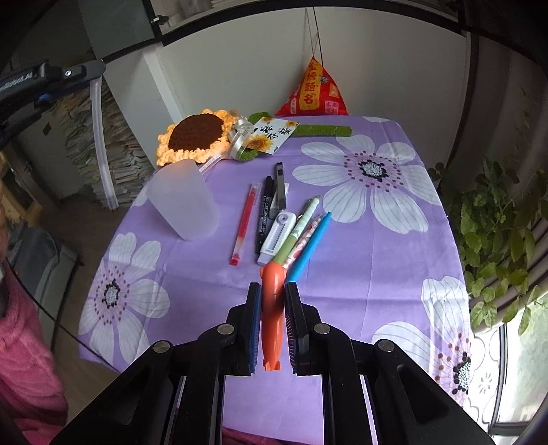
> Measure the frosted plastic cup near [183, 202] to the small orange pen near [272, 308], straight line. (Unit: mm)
I get 179 mm.
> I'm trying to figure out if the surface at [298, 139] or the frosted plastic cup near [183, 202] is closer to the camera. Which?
The frosted plastic cup near [183, 202], it seems.
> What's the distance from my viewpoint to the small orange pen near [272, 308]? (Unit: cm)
It's about 11.6 cm away.
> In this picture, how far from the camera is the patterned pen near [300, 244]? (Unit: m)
I'd say 0.247 m.
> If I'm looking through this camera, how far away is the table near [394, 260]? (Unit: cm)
Roughly 21.9 cm.
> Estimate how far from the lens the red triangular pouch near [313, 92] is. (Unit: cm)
The camera is 45.4 cm from the red triangular pouch near [313, 92].
